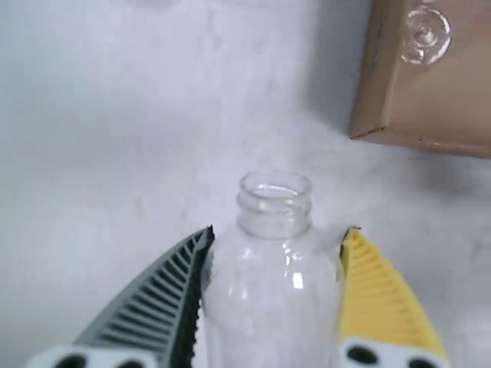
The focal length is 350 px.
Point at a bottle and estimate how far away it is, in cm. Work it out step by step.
Position in the image: (271, 283)
Endpoints: (203, 269), (340, 269)
Size in the image = 340 − 203 = 137 px
Actual size ≈ 4.4 cm
Depth = focal length × actual size ÷ size in the image = 350 × 4.4 ÷ 137 = 11.2 cm
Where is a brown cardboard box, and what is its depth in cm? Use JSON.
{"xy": [433, 106], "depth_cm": 22.1}
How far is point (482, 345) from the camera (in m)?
0.224
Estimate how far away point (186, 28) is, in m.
0.227
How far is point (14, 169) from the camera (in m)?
0.229
